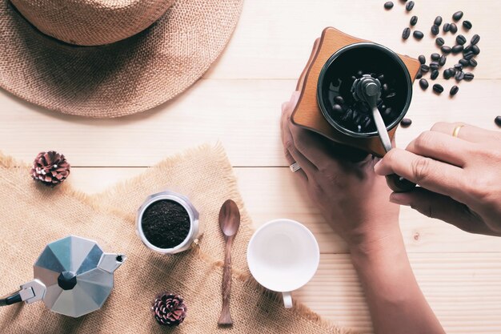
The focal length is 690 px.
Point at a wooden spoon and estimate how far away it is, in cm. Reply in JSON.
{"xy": [229, 236], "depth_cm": 77.7}
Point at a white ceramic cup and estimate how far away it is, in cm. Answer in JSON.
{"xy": [283, 256], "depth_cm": 77.7}
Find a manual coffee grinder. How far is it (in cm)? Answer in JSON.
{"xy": [358, 90], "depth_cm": 61.9}
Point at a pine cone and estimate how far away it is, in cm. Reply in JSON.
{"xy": [50, 168], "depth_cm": 77.1}
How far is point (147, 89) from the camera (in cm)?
78.1
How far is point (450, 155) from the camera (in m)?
0.596
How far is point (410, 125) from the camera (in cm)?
80.4
